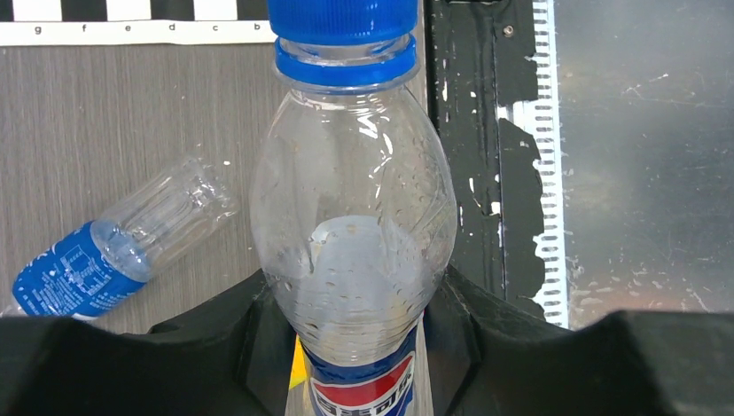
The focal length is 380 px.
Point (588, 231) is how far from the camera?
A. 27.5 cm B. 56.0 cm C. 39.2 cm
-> C
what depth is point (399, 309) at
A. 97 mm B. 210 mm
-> A
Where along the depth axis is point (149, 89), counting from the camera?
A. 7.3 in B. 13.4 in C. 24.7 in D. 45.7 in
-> B
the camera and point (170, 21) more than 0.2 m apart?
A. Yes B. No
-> A
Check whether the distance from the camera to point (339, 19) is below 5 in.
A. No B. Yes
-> B
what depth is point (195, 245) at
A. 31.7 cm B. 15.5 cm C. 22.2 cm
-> A
